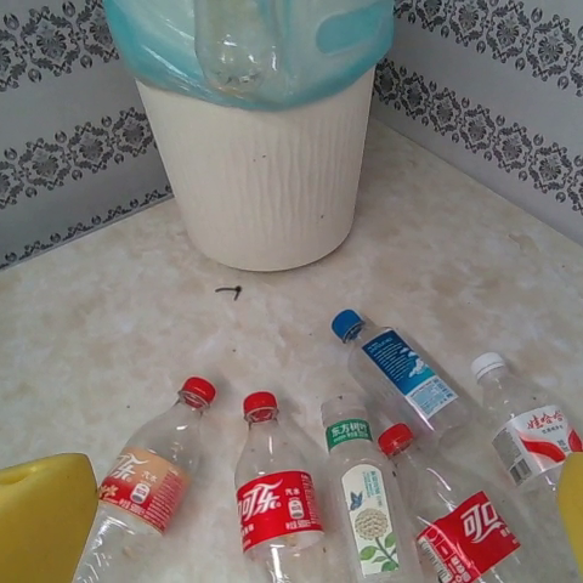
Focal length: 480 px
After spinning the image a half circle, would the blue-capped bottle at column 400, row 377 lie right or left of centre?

left

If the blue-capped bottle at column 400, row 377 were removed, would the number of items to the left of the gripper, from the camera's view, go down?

no

